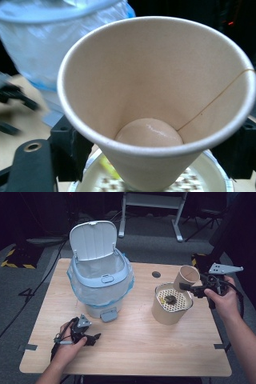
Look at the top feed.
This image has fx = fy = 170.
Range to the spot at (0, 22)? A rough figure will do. about 26 cm
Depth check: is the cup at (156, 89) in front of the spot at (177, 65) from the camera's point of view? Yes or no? no
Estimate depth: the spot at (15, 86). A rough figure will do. about 43 cm
